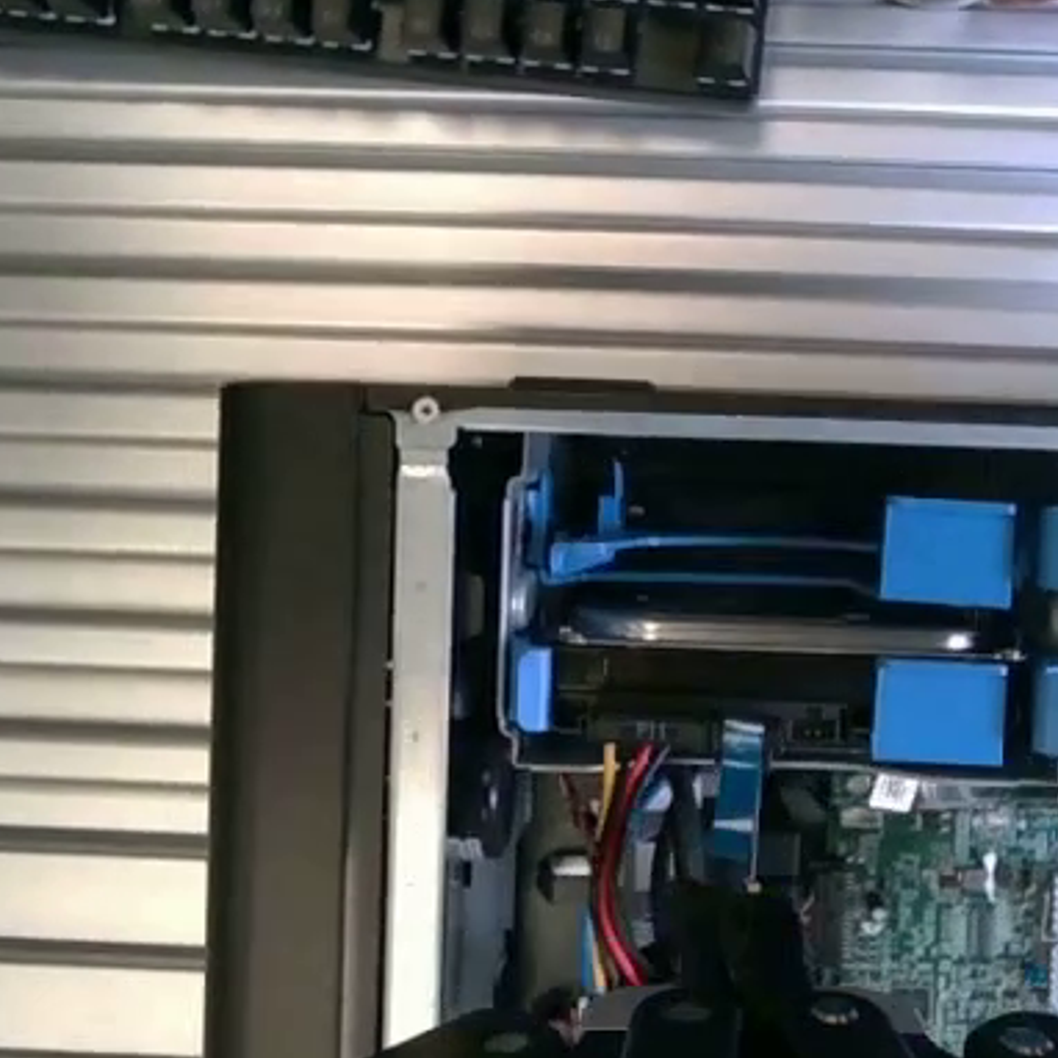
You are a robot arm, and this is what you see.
Which way should the blue carrier bracket slide to reach the farther side edge of the photo, left or right? Left.
Which way should I push the disk to get it farther from the blue carrier bracket: left or right, from the camera's view? Left.
To drag the disk toward the centre of the photo, which way should it be pulled, right or left? Left.
